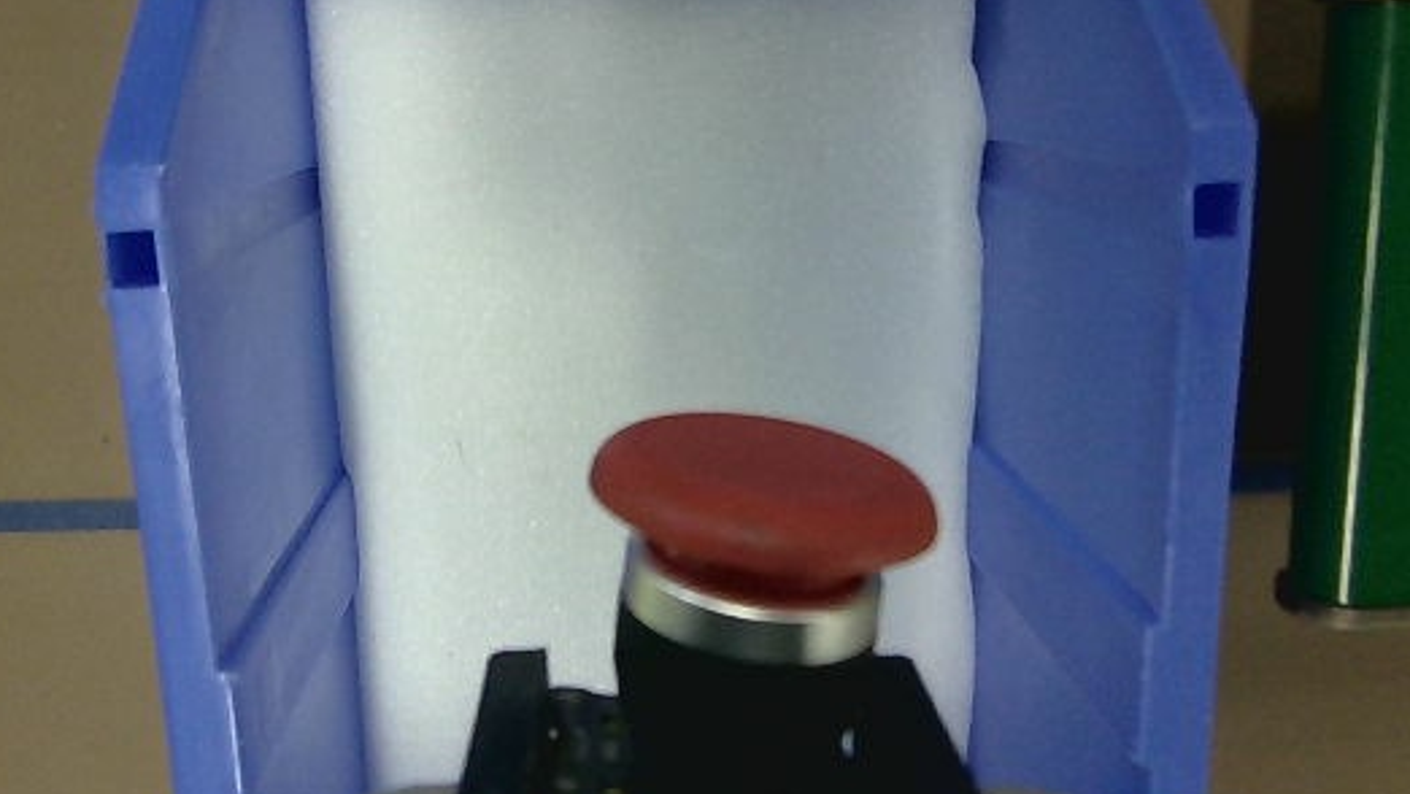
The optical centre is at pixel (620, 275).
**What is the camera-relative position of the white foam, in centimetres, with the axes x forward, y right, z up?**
(32.6, 0.6, 2.4)

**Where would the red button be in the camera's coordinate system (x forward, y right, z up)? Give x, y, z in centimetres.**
(13.7, 1.5, -2.5)

